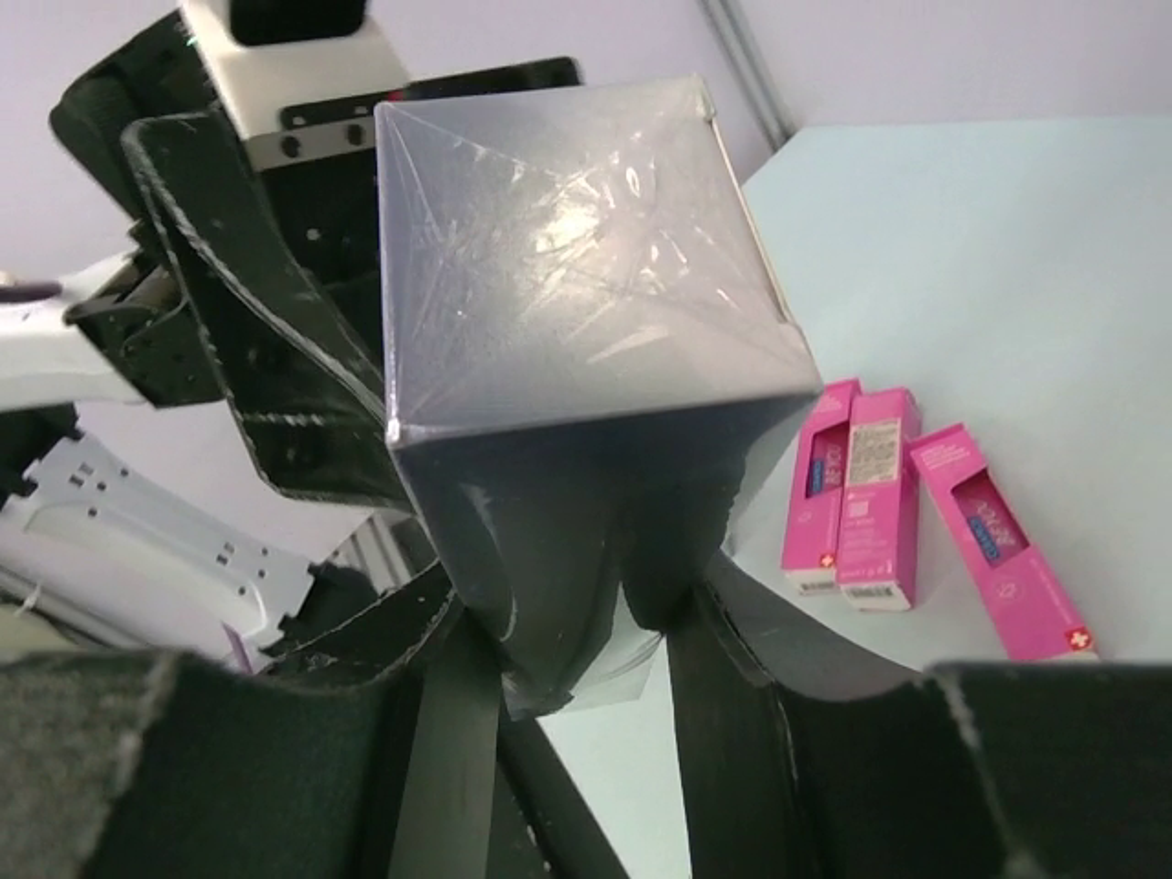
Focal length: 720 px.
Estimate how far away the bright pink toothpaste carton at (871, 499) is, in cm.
43.8
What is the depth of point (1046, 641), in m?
0.34
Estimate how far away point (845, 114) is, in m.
0.85
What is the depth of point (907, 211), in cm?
68.9
